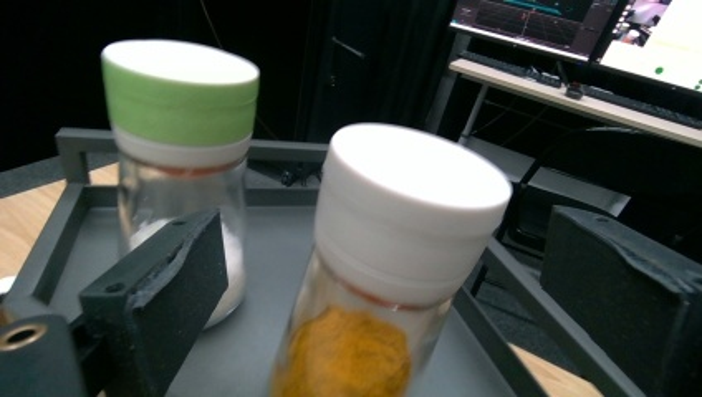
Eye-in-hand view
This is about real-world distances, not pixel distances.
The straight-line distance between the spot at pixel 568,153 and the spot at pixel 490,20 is 1.11 m.
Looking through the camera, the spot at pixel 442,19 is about 1.96 m away.
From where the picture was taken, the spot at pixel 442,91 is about 2.27 m away.
